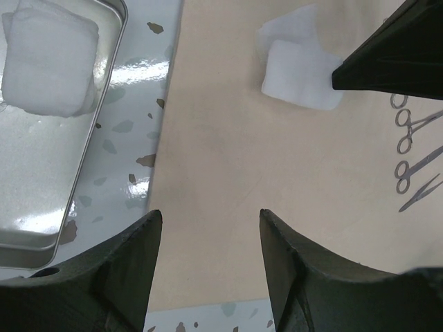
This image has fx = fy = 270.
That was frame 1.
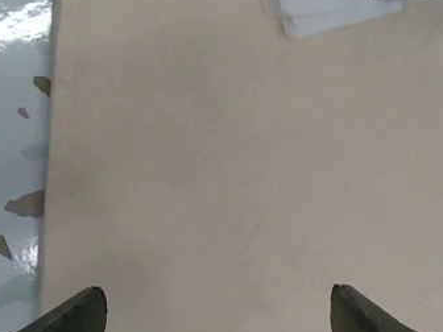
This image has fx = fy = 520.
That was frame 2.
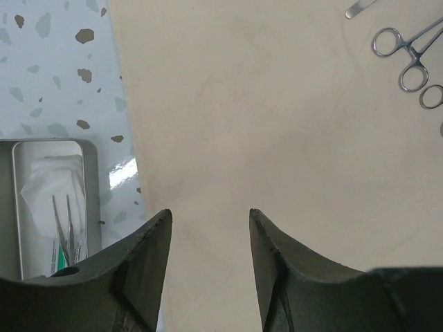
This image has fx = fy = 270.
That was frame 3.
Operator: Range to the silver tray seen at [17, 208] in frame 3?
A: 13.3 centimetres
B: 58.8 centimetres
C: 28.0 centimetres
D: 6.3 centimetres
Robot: C: 28.0 centimetres
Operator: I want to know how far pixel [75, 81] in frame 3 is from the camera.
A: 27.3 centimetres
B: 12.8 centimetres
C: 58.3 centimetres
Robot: A: 27.3 centimetres
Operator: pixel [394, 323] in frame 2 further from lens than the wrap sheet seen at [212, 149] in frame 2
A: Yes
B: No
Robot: B: No
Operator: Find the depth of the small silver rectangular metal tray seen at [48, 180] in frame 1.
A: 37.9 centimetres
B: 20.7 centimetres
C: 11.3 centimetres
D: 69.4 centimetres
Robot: B: 20.7 centimetres
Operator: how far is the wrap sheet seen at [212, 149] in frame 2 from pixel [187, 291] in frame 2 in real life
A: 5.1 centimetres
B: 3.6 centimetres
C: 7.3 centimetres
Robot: C: 7.3 centimetres
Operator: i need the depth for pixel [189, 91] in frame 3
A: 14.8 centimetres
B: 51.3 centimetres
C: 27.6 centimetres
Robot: C: 27.6 centimetres
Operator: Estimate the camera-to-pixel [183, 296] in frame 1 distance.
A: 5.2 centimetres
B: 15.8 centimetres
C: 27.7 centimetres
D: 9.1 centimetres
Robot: C: 27.7 centimetres
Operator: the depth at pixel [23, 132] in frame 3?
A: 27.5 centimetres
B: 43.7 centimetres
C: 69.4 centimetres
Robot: A: 27.5 centimetres
